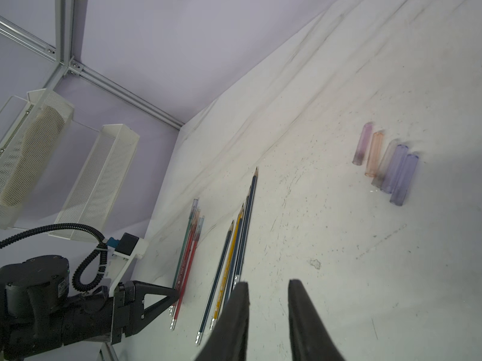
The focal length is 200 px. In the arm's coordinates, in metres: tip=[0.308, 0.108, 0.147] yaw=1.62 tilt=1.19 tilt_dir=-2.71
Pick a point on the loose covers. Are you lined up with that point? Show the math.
Loose covers: at (387, 162)
Spot straight below the gripper: (374, 304)
Gap right in the picture ≈ 0.047 m
Gap up in the picture ≈ 0.117 m
Picture right, in the arm's axes = (cos(yaw), sin(yaw)) = (cos(1.62), sin(1.62)) = (-0.049, 0.999)
Picture up, in the arm's axes = (-sin(yaw), cos(yaw)) = (-0.999, -0.049)
Move = gap right * picture right + gap up * picture up = 0.047 * (-0.049, 0.999) + 0.117 * (-0.999, -0.049) = (-0.119, 0.041) m
Goal = tip + move = (0.308, 0.108) + (-0.119, 0.041) = (0.189, 0.149) m
Distance to move = sqrt((-0.119)^2 + 0.041^2) = 0.126 m
Lined up (within 0.02 m)? 0.126 >= 0.02, so no
